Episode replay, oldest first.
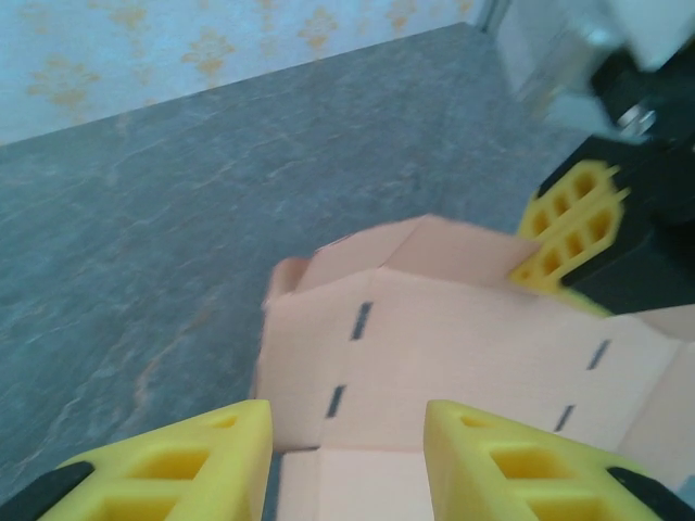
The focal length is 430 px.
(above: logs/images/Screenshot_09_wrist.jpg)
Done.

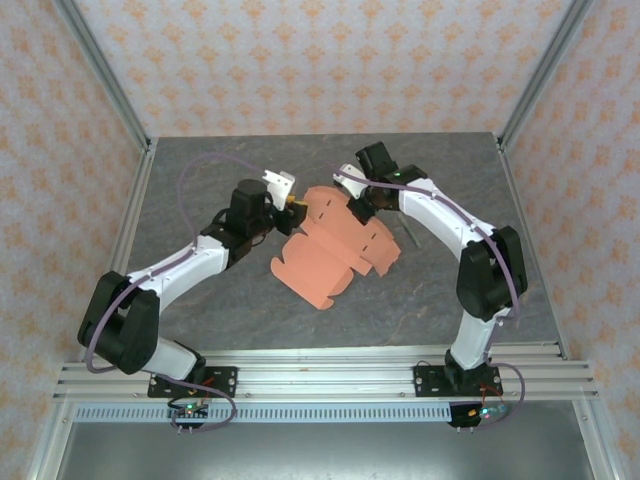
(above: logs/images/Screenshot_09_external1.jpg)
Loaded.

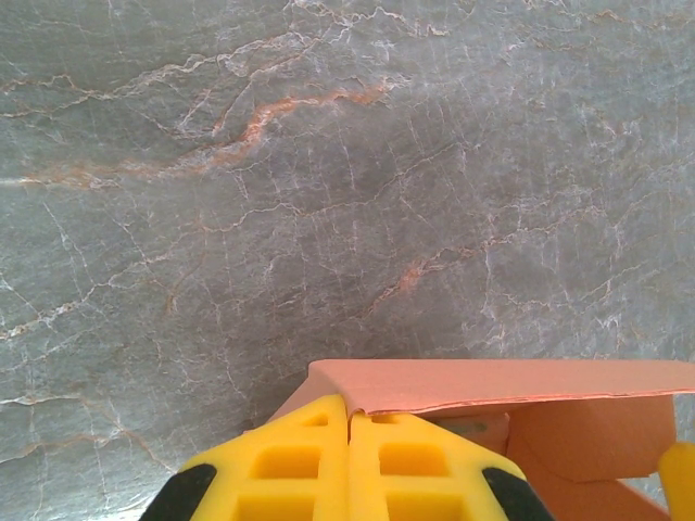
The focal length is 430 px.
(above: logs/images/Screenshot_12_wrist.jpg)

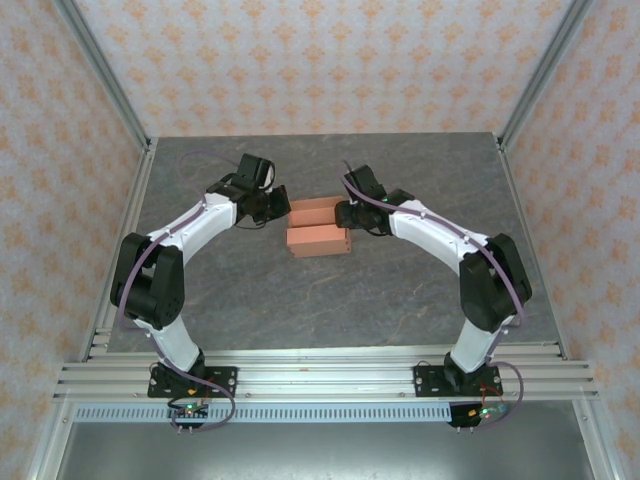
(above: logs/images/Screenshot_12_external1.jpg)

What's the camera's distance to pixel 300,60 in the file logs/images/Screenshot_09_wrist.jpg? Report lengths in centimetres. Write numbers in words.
Fifty-three centimetres.
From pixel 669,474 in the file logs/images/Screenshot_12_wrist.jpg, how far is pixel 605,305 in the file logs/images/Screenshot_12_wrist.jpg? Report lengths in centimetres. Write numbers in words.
Twenty-one centimetres.
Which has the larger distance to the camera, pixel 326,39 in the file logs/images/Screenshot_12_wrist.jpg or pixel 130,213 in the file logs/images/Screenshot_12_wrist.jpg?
Pixel 326,39 in the file logs/images/Screenshot_12_wrist.jpg.
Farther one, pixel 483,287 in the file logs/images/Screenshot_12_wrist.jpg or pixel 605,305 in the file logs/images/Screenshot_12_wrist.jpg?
Pixel 605,305 in the file logs/images/Screenshot_12_wrist.jpg.
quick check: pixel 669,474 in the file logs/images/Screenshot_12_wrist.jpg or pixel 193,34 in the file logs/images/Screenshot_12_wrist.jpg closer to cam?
Pixel 669,474 in the file logs/images/Screenshot_12_wrist.jpg.
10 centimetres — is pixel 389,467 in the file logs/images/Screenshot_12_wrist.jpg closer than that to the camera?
Yes.
